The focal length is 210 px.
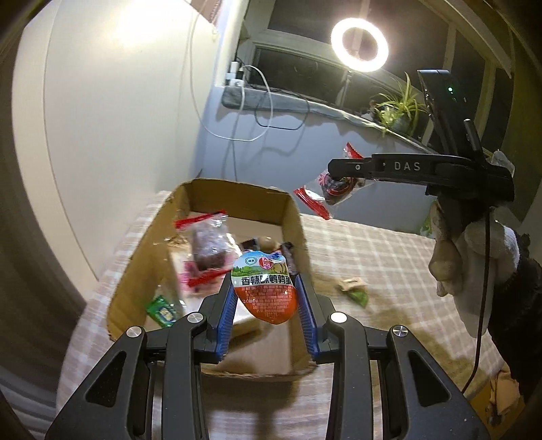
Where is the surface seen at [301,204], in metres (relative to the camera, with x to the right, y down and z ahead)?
(0.144, -0.086, 0.861)

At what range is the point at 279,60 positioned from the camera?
1.085m

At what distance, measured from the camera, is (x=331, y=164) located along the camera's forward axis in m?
0.207

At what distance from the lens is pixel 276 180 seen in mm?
803

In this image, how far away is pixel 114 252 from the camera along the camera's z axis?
24.2 cm

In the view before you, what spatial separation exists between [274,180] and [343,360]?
2.561 ft

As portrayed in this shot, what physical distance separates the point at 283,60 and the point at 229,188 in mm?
1319

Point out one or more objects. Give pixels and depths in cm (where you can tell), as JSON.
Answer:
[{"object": "egg-shaped orange snack packet", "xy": [264, 288], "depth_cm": 10.8}, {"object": "open cardboard box", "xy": [295, 217], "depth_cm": 28.4}, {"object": "checked tablecloth", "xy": [373, 250], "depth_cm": 35.3}, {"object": "ring light", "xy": [359, 44]}, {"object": "small green packet", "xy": [161, 310], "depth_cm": 18.3}]

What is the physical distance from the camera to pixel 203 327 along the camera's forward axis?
0.245 feet

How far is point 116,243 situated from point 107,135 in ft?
0.516

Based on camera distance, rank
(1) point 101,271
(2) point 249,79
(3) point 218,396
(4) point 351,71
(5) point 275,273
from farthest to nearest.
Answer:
1. (2) point 249,79
2. (4) point 351,71
3. (1) point 101,271
4. (3) point 218,396
5. (5) point 275,273

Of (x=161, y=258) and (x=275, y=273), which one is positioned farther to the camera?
(x=161, y=258)

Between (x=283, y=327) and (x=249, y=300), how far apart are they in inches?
5.01

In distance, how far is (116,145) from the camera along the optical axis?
0.212 metres

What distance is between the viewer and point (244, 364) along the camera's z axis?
165 millimetres

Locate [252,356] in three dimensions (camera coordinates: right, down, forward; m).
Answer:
(-0.014, 0.128, 0.174)

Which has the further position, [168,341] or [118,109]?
[118,109]

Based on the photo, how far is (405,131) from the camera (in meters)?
0.657
